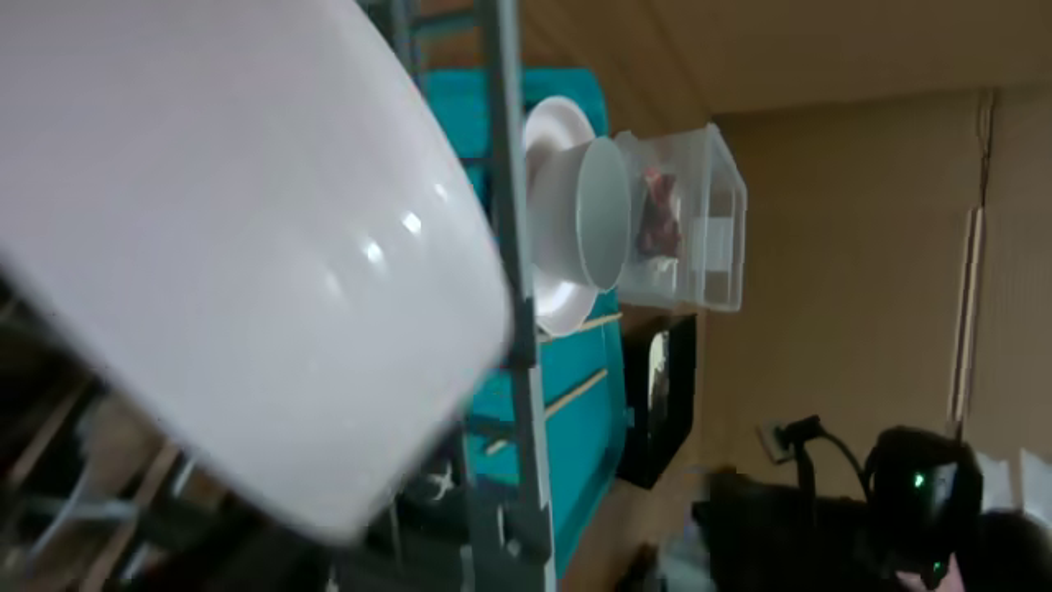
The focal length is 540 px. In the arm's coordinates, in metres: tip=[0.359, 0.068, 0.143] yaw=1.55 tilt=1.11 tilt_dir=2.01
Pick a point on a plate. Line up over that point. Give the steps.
Plate: at (556, 130)
Spot straight below the gripper: (104, 384)
Offset right in the image: about 0.297 m
Offset up in the image: about 0.147 m
Image right, in the arm's axes = (cos(yaw), sin(yaw)) = (cos(1.55), sin(1.55)) = (0.021, 1.000)
Image up, in the arm's axes = (-sin(yaw), cos(yaw)) = (-1.000, 0.021)
Move = offset right * image right + offset up * image up = 0.297 * (0.021, 1.000) + 0.147 * (-1.000, 0.021) = (-0.141, 0.300) m
New position = tip + move = (0.359, 0.068) + (-0.141, 0.300) = (0.218, 0.368) m
Distance to move = sqrt((-0.141)^2 + 0.300^2) = 0.331 m
Already lined up (within 0.02 m)? 0.331 >= 0.02, so no
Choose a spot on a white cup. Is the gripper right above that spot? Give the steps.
White cup: at (576, 214)
Spot straight below the gripper: (104, 384)
Offset right in the image: about 0.257 m
Offset up in the image: about 0.077 m
Image right, in the arm's axes = (cos(yaw), sin(yaw)) = (cos(1.55), sin(1.55)) = (0.021, 1.000)
Image up, in the arm's axes = (-sin(yaw), cos(yaw)) = (-1.000, 0.021)
Move = offset right * image right + offset up * image up = 0.257 * (0.021, 1.000) + 0.077 * (-1.000, 0.021) = (-0.072, 0.259) m
New position = tip + move = (0.359, 0.068) + (-0.072, 0.259) = (0.287, 0.327) m
Distance to move = sqrt((-0.072)^2 + 0.259^2) = 0.269 m
Lined up (within 0.02 m)? 0.269 >= 0.02, so no
